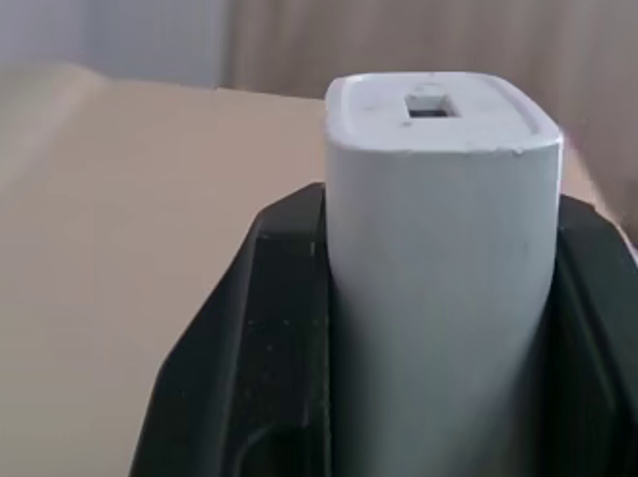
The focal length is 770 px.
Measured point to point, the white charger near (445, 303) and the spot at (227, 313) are 0.8in apart.
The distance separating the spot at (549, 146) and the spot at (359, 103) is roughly 0.8in.
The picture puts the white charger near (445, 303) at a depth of 2.7in.
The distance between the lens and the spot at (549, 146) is 2.6in.
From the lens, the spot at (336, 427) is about 3.1in away.
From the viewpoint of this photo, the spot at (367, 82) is 3.3in away.
